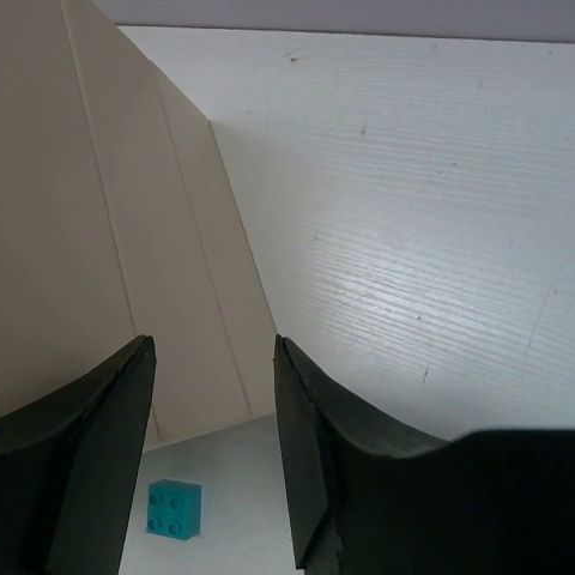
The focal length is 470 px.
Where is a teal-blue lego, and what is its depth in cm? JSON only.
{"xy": [174, 500], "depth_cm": 31.4}
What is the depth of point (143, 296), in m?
0.19
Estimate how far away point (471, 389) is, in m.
0.27
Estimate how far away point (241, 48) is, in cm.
36.0
